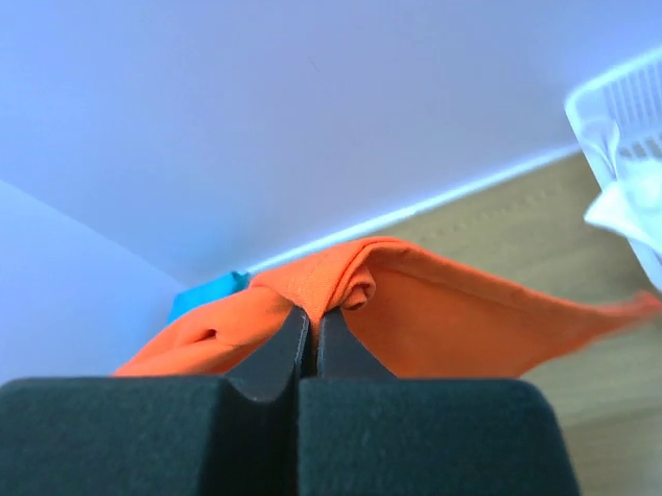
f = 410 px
Tell me the distance from the viewpoint to point (x=127, y=281). A rough figure will do. Reply in plain English.

About 962 millimeters from the camera.

Tell me the distance from the viewpoint to point (x=550, y=395). A rough figure will do. Reply in plain English.

About 471 millimeters from the camera.

Tell me the distance from the viewpoint to point (x=154, y=289). A rough figure will do. Reply in plain English.

About 1012 millimeters from the camera.

Tell me the distance from the viewpoint to point (x=129, y=89). A rough figure will do. Reply in plain English.

About 630 millimeters from the camera.

Tell me the distance from the viewpoint to point (x=297, y=204). A rough figure will do. Reply in plain English.

About 806 millimeters from the camera.

